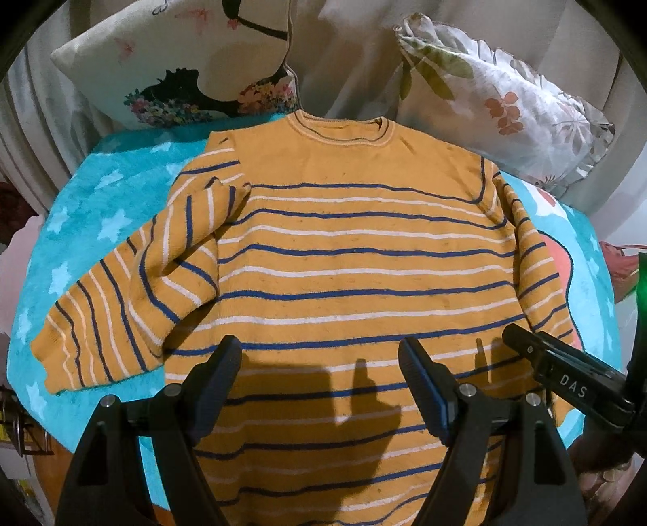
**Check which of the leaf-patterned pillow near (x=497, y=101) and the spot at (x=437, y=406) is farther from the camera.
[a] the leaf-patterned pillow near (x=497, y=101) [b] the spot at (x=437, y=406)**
a

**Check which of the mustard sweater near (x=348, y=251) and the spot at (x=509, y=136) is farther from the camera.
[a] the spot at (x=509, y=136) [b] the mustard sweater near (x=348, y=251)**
a

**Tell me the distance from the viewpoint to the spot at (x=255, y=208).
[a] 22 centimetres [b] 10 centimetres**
a

